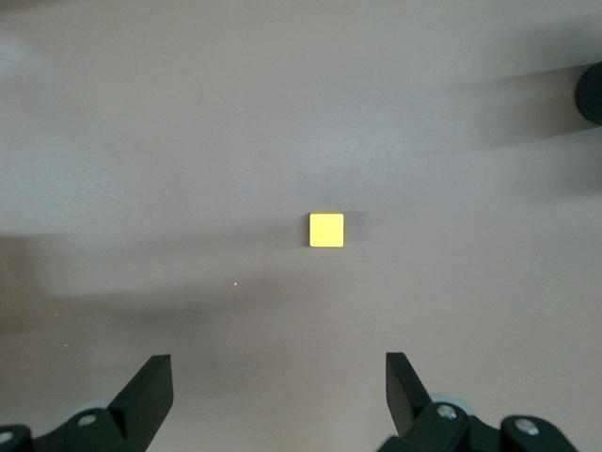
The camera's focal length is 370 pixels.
(1) What is the fingertip distance to the yellow block at (325, 230)?
Solution: 39.8 cm
